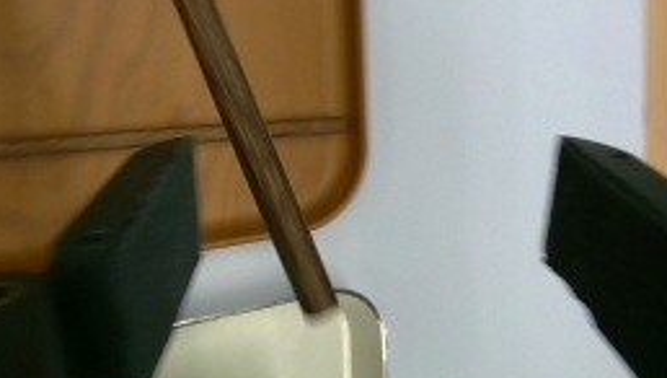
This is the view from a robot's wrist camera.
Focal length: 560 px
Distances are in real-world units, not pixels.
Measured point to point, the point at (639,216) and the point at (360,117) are 6.6 inches apart.
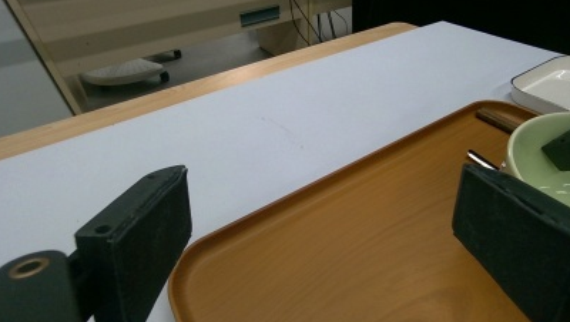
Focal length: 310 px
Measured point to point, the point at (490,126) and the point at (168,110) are 14.5 inches apart.
